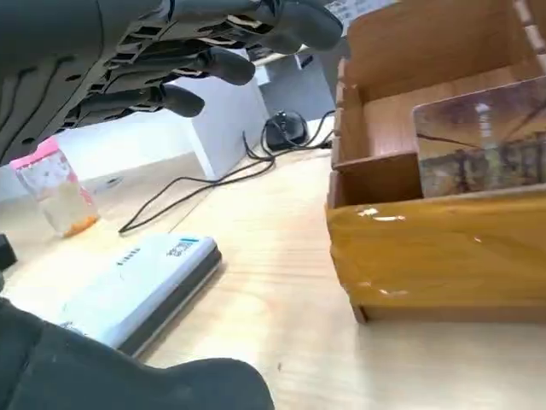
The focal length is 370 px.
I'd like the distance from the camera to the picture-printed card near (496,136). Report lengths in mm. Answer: ~158 mm
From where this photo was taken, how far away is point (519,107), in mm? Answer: ~153 mm
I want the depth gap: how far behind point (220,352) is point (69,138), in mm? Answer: ~551 mm
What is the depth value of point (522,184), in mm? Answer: ~158 mm
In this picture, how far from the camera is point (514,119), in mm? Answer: ~155 mm
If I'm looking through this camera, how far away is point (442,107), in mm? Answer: ~162 mm
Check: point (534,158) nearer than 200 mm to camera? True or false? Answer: true
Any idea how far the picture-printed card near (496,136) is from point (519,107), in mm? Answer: ~13 mm
